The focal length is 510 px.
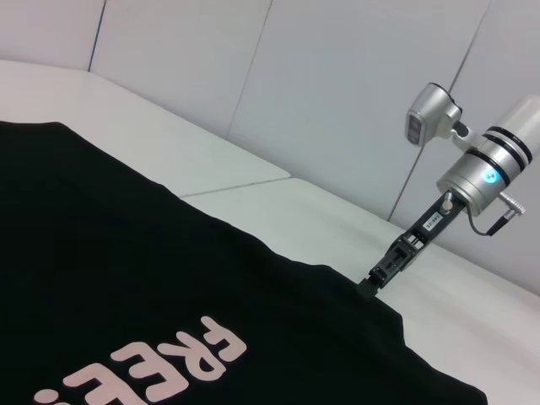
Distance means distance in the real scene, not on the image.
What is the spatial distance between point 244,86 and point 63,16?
1.249 feet

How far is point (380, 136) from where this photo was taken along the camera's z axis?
877 mm

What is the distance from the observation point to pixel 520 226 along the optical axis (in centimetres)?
80.4

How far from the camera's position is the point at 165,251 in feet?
1.648

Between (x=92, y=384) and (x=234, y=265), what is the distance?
0.732ft

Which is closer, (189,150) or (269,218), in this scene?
(269,218)

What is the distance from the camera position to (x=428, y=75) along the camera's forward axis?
2.718ft

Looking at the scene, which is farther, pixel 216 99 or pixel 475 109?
pixel 216 99

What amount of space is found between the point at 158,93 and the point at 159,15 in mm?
151

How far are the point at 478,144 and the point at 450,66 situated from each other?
0.338m

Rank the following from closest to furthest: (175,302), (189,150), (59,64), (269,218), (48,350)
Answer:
(48,350)
(175,302)
(269,218)
(189,150)
(59,64)

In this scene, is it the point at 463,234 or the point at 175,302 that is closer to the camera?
the point at 175,302

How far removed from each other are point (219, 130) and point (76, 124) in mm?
315

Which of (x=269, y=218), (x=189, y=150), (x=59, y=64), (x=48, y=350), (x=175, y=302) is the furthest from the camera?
(x=59, y=64)

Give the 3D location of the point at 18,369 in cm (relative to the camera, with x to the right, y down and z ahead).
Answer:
(-14.7, 9.9, 31.0)

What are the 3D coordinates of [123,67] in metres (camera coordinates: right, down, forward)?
(-0.296, -0.292, 1.091)

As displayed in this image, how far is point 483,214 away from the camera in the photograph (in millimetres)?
824

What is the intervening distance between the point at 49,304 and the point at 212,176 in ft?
1.399

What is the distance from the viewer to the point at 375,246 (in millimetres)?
749

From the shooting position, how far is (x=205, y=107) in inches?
40.36

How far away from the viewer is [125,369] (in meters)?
0.340

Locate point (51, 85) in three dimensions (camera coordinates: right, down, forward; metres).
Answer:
(-0.373, -0.211, 0.913)

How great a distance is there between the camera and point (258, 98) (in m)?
0.971
